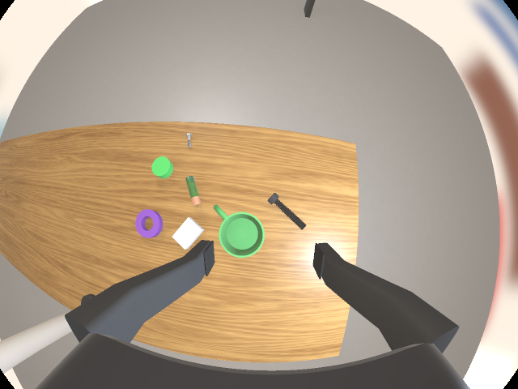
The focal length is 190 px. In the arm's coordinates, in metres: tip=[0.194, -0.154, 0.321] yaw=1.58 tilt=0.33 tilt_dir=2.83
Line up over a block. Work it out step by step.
Block: pixel (188, 232)
Where the gripper would land: (250, 238)
Gap right in the picture ≈ -0.128 m
Gap up in the picture ≈ 0.005 m
Picture right, in the arm's axes = (cos(yaw), sin(yaw)) = (cos(1.58), sin(1.58)) = (-0.009, 1.000)
Picture up, in the arm's axes = (-sin(yaw), cos(yaw)) = (-1.000, -0.009)
Move = gap right × picture right + gap up × picture up = -0.128 × (-0.009, 1.000) + 0.005 × (-1.000, -0.009) = (-0.004, -0.128) m
Target = tip + move = (0.194, -0.154) + (-0.004, -0.128) = (0.190, -0.282) m
Length of the move = √((-0.004)² + (-0.128)²) = 0.128 m
Lined up already (within 0.02 m)? 0.128 ≥ 0.02, so no
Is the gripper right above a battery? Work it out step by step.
Battery: pixel (193, 191)
Where the gripper would land: (250, 238)
Gap right in the picture ≈ -0.126 m
Gap up in the picture ≈ 0.092 m
Picture right, in the arm's axes = (cos(yaw), sin(yaw)) = (cos(1.58), sin(1.58)) = (-0.009, 1.000)
Picture up, in the arm's axes = (-sin(yaw), cos(yaw)) = (-1.000, -0.009)
Move = gap right × picture right + gap up × picture up = -0.126 × (-0.009, 1.000) + 0.092 × (-1.000, -0.009) = (-0.091, -0.127) m
Target = tip + move = (0.194, -0.154) + (-0.091, -0.127) = (0.103, -0.281) m
Length of the move = √((-0.091)² + (-0.127)²) = 0.156 m
Lined up (within 0.02 m)? 0.156 ≥ 0.02, so no
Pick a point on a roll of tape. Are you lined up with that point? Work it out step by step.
Roll of tape: pixel (142, 220)
Where the gripper would land: (250, 238)
Gap right in the picture ≈ -0.244 m
Gap up in the picture ≈ 0.022 m
Picture right, in the arm's axes = (cos(yaw), sin(yaw)) = (cos(1.58), sin(1.58)) = (-0.009, 1.000)
Picture up, in the arm's axes = (-sin(yaw), cos(yaw)) = (-1.000, -0.009)
Move = gap right × picture right + gap up × picture up = -0.244 × (-0.009, 1.000) + 0.022 × (-1.000, -0.009) = (-0.020, -0.244) m
Target = tip + move = (0.194, -0.154) + (-0.020, -0.244) = (0.174, -0.398) m
Length of the move = √((-0.020)² + (-0.244)²) = 0.245 m
Lined up (within 0.02 m)? 0.245 ≥ 0.02, so no
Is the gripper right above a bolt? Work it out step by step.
Bolt: pixel (286, 211)
Where the gripper would land: (250, 238)
Gap right in the picture ≈ 0.075 m
Gap up in the picture ≈ 0.060 m
Picture right, in the arm's axes = (cos(yaw), sin(yaw)) = (cos(1.58), sin(1.58)) = (-0.009, 1.000)
Picture up, in the arm's axes = (-sin(yaw), cos(yaw)) = (-1.000, -0.009)
Move = gap right × picture right + gap up × picture up = 0.075 × (-0.009, 1.000) + 0.060 × (-1.000, -0.009) = (-0.061, 0.074) m
Target = tip + move = (0.194, -0.154) + (-0.061, 0.074) = (0.133, -0.080) m
Length of the move = √((-0.061)² + 0.074²) = 0.096 m
Lined up (within 0.02 m)? 0.096 ≥ 0.02, so no
